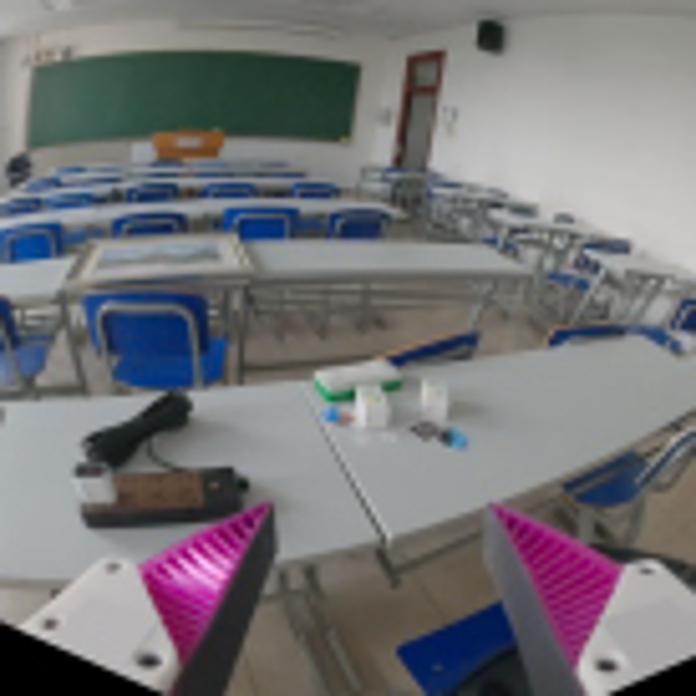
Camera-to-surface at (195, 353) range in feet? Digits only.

3.9

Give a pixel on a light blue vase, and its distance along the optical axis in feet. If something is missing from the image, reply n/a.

n/a

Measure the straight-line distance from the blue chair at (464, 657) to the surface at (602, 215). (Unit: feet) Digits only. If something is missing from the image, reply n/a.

13.4

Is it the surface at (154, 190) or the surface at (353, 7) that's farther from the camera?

surface at (353, 7)

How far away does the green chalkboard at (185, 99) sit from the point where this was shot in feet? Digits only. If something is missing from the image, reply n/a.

19.1

